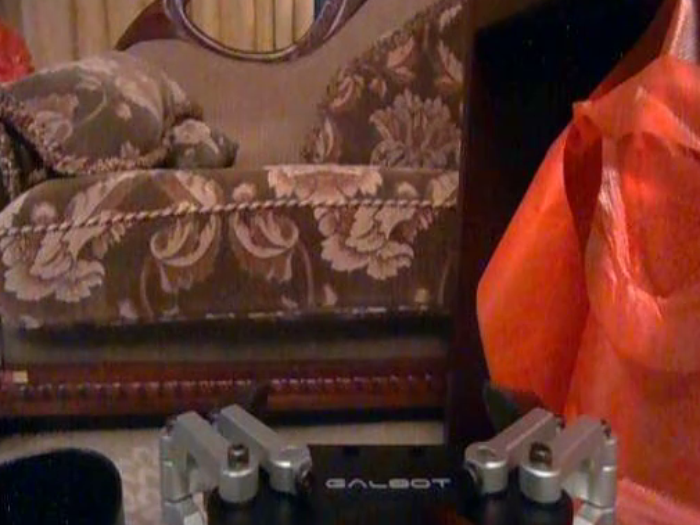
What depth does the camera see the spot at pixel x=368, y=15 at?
1.76 m

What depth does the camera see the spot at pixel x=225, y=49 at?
1.74 m

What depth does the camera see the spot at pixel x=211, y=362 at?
1.01 m

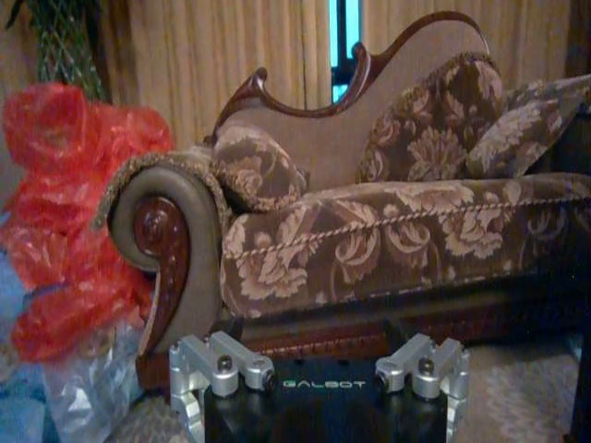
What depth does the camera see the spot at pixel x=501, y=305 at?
1.04 m

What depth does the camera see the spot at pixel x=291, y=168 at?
1.04 m

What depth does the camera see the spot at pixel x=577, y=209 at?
0.94 m

